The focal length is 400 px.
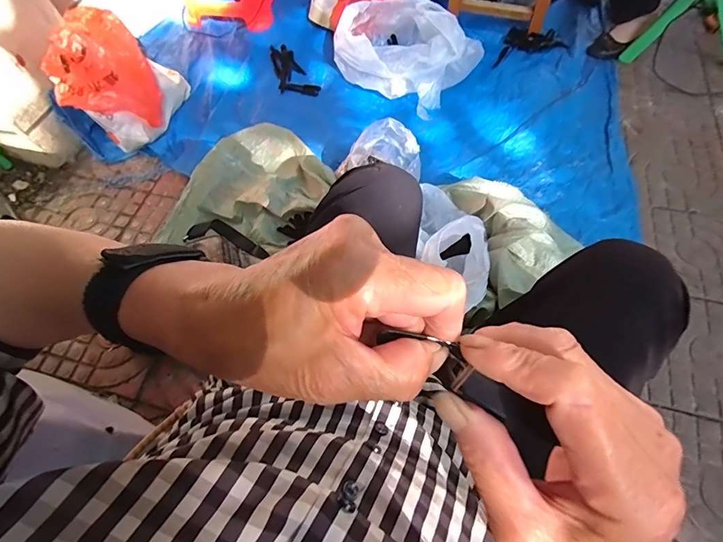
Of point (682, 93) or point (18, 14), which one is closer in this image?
point (18, 14)

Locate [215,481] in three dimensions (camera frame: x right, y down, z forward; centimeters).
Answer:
(-7.6, 11.0, 21.6)

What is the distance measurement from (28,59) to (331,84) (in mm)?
759

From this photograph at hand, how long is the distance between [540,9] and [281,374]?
4.898 ft

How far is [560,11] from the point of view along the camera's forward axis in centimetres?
133.0

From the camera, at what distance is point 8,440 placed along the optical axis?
9.07 inches

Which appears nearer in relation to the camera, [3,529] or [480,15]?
[3,529]

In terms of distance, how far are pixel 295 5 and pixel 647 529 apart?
68.30 inches

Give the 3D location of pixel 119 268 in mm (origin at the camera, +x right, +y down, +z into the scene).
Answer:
(-110, -1, 186)

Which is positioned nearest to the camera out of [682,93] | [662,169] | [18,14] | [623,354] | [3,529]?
[3,529]

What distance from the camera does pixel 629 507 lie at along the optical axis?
0.420ft

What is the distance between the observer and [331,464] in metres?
0.29

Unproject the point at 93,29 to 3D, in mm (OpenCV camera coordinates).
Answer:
(-604, -545, 905)

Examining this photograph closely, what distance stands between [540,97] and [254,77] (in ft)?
2.88

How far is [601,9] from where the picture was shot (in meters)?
1.35

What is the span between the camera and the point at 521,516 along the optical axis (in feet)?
0.50

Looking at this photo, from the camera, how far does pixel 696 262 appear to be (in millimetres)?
884

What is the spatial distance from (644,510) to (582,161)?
1.11 meters

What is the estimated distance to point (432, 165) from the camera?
109.5cm

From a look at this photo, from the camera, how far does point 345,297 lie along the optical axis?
14.3cm

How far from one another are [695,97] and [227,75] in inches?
55.35

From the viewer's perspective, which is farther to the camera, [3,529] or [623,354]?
[623,354]

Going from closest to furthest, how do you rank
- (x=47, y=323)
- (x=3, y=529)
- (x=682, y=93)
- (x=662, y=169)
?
1. (x=3, y=529)
2. (x=47, y=323)
3. (x=662, y=169)
4. (x=682, y=93)
